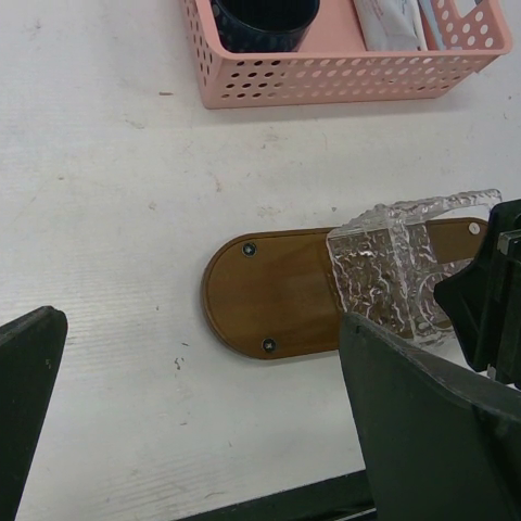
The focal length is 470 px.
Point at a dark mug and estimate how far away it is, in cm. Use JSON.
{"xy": [264, 26], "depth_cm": 37.5}
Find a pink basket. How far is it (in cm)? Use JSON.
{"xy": [331, 73], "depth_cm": 40.3}
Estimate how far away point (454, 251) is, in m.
0.418
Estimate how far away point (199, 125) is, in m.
0.422
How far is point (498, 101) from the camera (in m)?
0.521
